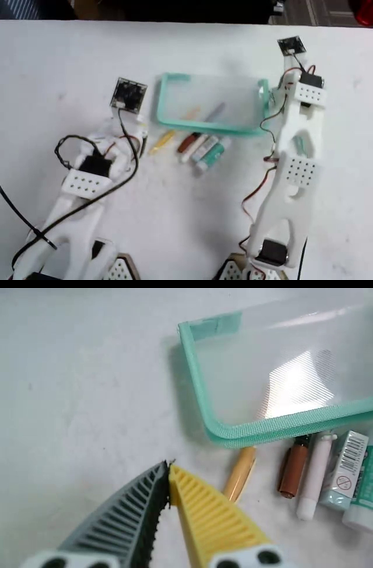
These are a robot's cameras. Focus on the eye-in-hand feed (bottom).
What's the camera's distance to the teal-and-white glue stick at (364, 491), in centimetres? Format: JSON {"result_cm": 18.3}
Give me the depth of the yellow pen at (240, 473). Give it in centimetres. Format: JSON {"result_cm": 20.6}
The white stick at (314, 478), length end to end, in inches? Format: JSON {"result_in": 2.8}
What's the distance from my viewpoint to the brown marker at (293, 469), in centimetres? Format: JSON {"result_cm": 20.1}
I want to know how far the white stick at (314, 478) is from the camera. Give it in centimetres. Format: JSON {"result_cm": 19.8}
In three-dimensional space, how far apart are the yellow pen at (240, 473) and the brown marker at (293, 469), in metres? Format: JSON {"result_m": 0.040}
